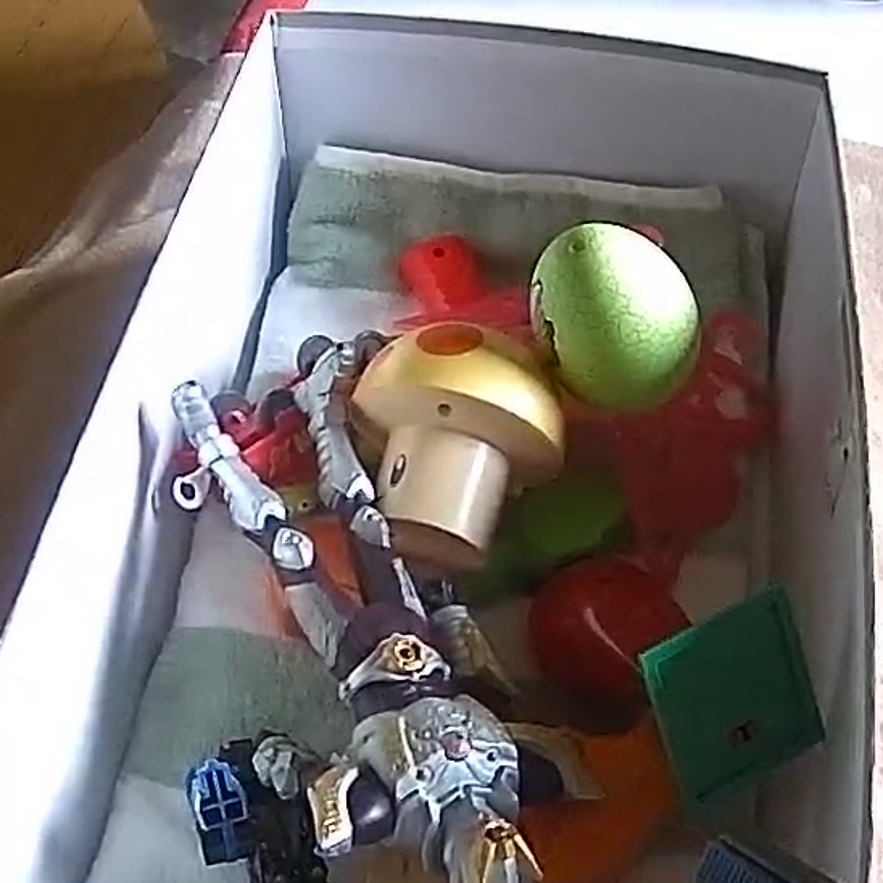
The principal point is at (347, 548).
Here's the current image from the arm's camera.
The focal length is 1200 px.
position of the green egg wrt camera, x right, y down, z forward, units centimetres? (8.2, -6.7, 31.5)
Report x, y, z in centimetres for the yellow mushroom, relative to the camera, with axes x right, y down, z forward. (4.3, -3.4, 34.0)
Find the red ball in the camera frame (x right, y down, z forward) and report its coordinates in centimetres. (8.2, 1.6, 32.6)
